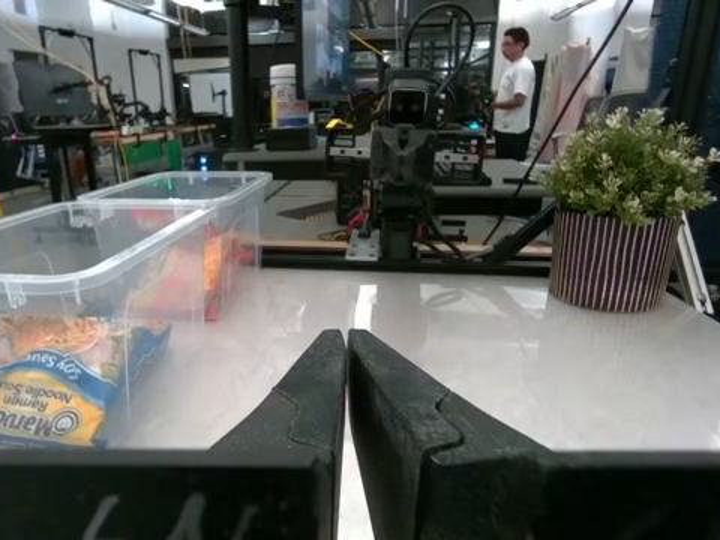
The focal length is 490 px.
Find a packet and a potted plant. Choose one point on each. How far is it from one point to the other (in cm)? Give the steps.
Packet: pixel (48, 381), depth ≈ 37.0 cm
Potted plant: pixel (624, 180), depth ≈ 53.1 cm
Difference across the image ≈ 57.9 cm
Depth difference = 53.1 - 37.0 = 16.1 cm
Total distance = sqrt(difference across the image^2 + depth difference^2) = sqrt(57.9^2 + 16.1^2) = 60.1 cm
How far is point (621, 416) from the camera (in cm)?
38.8
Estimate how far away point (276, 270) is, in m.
0.756
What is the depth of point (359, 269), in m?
0.752
